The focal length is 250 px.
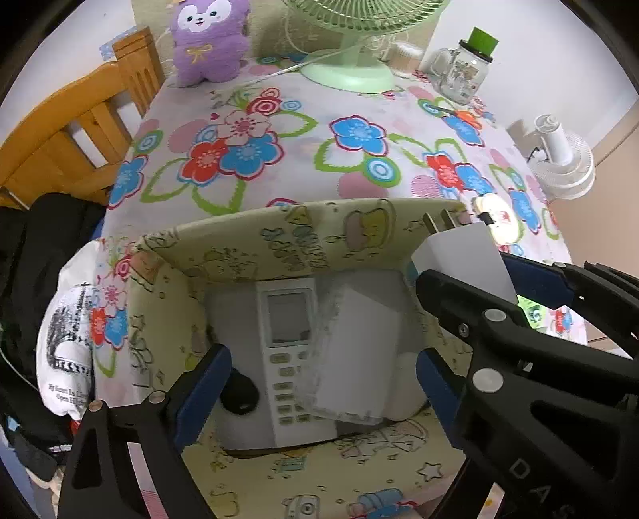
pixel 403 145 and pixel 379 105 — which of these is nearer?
pixel 403 145

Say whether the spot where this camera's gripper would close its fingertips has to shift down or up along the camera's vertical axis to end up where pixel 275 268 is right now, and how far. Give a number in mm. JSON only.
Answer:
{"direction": "up", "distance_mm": 41}

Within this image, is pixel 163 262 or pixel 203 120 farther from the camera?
pixel 203 120

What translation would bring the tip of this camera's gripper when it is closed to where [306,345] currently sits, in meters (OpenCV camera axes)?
(-0.010, 0.011, 0.032)

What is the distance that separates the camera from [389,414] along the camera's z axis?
0.504ft

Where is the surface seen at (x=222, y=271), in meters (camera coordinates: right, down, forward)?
(-0.063, -0.005, 0.148)

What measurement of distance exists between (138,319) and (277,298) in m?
0.096

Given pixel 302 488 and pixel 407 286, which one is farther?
pixel 407 286

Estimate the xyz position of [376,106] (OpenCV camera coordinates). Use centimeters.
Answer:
(8.1, -25.6, 29.3)

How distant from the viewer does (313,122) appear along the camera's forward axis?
0.266m

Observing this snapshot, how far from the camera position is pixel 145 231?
0.200 metres

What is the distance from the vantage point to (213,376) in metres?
0.089

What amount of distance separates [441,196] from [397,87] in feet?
0.845

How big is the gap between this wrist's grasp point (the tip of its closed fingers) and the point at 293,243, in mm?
56

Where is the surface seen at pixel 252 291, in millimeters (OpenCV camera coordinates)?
(-53, 10, 184)

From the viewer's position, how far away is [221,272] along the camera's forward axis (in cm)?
14.9

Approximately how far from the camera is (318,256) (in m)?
0.156

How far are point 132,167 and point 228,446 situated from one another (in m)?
0.331

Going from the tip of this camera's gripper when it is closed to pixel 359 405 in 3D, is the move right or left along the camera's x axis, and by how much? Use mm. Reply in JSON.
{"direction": "right", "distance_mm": 27}

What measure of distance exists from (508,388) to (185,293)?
0.164 meters

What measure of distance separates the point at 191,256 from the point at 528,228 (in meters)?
0.416

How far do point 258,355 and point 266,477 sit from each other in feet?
0.301

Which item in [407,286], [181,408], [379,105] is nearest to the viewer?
[181,408]

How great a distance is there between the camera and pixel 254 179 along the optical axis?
22.9 cm

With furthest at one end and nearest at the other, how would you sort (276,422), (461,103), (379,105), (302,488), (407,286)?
1. (461,103)
2. (379,105)
3. (407,286)
4. (276,422)
5. (302,488)

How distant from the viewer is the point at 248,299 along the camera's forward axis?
0.184 meters

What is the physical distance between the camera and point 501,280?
92 mm
